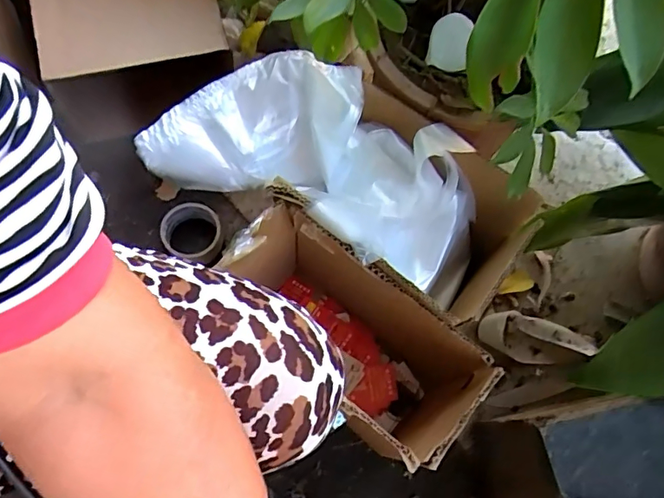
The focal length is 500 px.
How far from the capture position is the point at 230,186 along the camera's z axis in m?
0.574

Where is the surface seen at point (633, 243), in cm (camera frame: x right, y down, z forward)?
(49.6, -0.9, 82.4)

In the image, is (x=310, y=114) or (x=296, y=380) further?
(x=310, y=114)

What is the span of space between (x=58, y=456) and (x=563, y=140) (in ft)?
2.994

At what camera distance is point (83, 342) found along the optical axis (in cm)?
22.6

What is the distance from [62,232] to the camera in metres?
0.209

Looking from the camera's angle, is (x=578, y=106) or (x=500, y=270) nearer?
(x=578, y=106)

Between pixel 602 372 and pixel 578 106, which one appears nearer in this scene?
pixel 578 106

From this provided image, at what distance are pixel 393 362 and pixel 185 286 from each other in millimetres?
437

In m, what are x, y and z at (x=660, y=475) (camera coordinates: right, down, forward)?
(0.330, 0.226, 0.501)

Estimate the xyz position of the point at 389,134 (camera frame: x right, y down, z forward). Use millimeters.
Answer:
(70, -139, 610)

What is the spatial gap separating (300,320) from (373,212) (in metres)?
0.243

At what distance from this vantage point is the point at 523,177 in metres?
0.449

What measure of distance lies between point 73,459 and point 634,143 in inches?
21.30

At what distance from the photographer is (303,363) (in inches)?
12.18

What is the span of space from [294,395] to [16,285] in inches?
6.48

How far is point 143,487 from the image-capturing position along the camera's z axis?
237 mm

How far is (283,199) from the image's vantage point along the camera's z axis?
54.1 centimetres

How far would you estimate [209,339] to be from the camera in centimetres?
30.5

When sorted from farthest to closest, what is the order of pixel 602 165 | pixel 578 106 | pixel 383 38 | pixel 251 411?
1. pixel 602 165
2. pixel 383 38
3. pixel 578 106
4. pixel 251 411

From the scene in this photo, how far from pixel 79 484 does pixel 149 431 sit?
4.1cm

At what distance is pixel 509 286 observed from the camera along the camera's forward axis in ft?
2.534

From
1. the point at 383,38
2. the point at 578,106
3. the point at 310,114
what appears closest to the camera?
the point at 578,106
